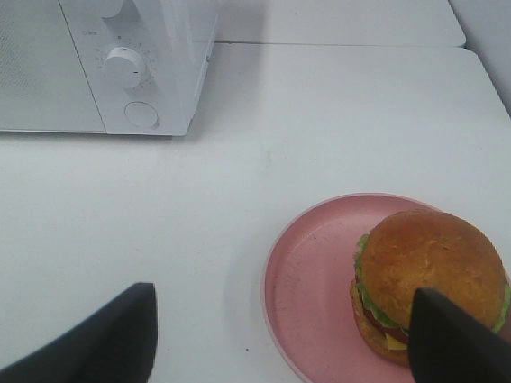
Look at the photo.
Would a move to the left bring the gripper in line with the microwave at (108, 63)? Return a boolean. true
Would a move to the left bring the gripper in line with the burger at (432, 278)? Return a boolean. false
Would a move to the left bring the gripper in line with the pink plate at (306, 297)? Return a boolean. false
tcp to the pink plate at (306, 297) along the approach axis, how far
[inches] roughly 9.1 in
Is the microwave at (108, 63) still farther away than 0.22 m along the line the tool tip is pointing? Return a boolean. true
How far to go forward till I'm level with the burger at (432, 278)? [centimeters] roughly 14.2 cm
